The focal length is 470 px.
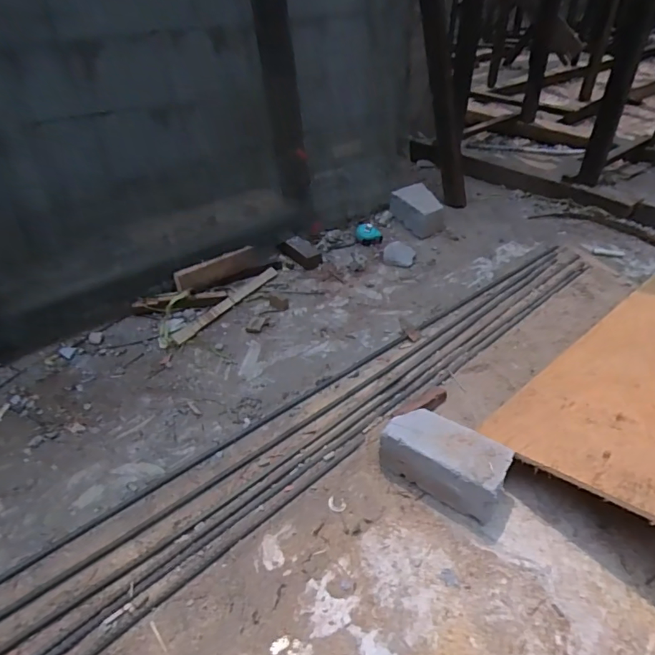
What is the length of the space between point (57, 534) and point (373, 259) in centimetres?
108.9

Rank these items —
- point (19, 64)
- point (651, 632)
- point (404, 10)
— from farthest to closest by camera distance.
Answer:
1. point (404, 10)
2. point (19, 64)
3. point (651, 632)

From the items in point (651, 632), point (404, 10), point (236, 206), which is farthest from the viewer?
point (404, 10)

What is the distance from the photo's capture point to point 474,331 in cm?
121.3

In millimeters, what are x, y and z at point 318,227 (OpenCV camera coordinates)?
(-32, -350, 1637)

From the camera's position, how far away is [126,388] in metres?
1.067

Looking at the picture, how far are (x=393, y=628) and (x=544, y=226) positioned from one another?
147.2cm

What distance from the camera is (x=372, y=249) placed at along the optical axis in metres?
1.546

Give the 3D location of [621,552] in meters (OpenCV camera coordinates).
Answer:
(0.473, 0.362, 0.754)

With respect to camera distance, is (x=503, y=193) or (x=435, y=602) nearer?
(x=435, y=602)

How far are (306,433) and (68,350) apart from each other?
665 mm

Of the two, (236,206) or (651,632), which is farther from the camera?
(236,206)

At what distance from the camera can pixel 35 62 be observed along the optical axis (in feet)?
4.299

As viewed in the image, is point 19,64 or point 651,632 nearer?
point 651,632

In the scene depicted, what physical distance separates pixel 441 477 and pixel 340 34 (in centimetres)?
152.8

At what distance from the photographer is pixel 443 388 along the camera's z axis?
1.043 meters

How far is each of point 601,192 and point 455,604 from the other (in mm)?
1587

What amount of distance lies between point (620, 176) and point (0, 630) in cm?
251.8

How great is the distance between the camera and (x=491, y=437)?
83.1cm

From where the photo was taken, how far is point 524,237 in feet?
5.369

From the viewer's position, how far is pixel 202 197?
172.3cm

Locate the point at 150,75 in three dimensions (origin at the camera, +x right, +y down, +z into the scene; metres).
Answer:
(-0.591, -0.838, 1.560)

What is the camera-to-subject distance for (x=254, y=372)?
1.094 m
